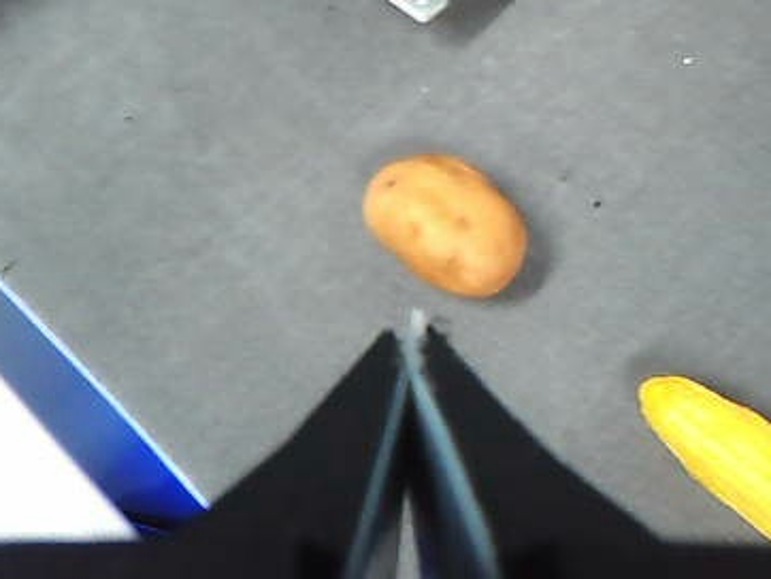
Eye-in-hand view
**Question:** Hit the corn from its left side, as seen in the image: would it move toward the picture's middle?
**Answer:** no

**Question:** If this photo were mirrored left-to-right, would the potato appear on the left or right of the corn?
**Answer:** right

